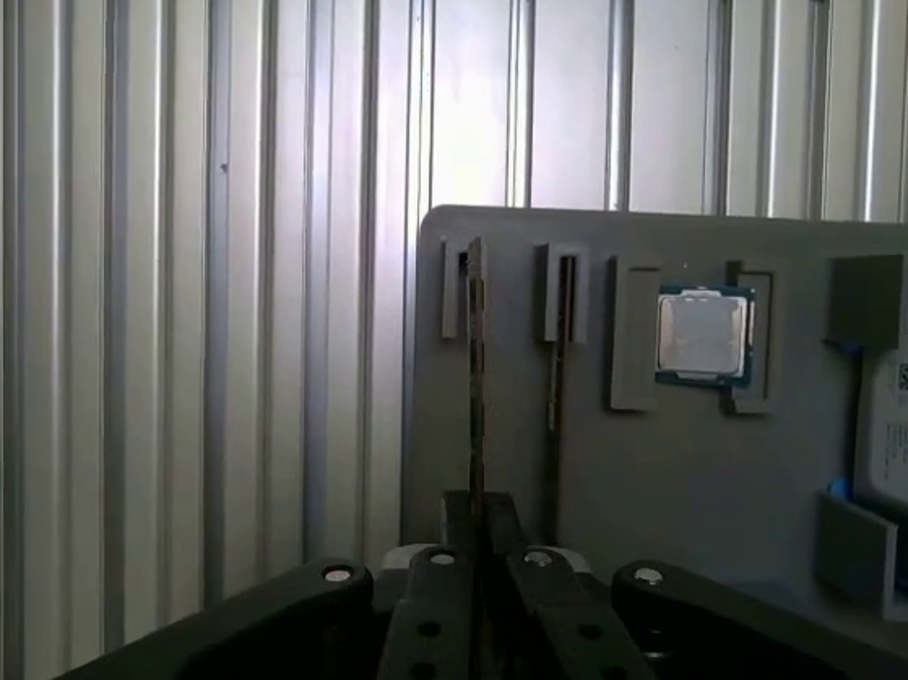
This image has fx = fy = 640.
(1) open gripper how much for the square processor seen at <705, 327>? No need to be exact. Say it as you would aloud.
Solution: three centimetres
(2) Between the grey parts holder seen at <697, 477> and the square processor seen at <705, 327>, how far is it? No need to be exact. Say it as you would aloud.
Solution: six centimetres
